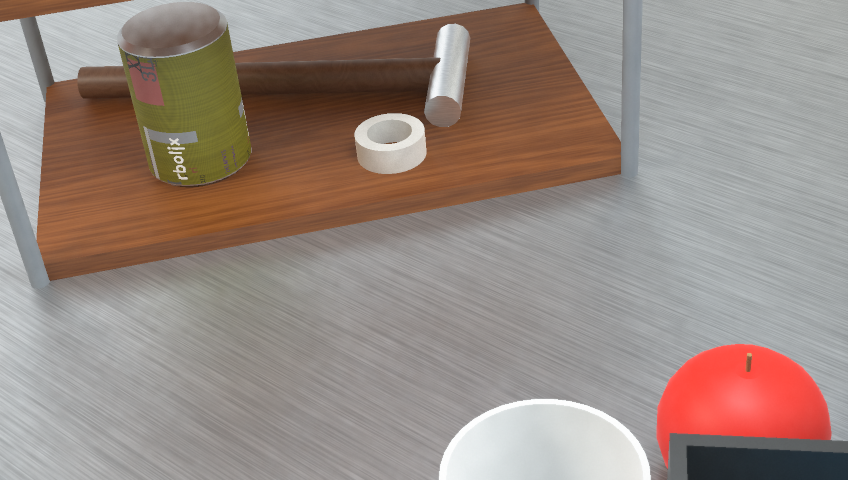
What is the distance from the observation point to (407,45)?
1.027 metres

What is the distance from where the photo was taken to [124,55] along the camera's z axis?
83.4cm

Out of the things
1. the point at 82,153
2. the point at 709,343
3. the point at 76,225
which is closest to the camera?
the point at 709,343

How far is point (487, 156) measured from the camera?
88.7 centimetres

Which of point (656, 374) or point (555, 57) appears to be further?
point (555, 57)

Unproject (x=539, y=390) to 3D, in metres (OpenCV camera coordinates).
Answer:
(0.066, 0.085, 0.717)

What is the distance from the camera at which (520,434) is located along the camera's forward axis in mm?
581

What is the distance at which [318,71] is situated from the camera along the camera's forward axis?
0.958 metres

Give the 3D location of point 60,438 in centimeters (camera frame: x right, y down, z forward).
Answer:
(-20.6, 11.3, 71.7)

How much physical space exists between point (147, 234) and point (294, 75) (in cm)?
18.8

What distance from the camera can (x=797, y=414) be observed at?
593 millimetres

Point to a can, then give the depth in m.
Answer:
(185,93), 0.837 m

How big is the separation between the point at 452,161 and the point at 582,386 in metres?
0.229

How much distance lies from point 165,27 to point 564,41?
0.350m

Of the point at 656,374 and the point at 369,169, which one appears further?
the point at 369,169

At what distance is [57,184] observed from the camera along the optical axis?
0.903 meters

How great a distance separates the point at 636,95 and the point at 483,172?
11.6 centimetres

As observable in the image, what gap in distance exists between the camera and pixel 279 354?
0.760 metres
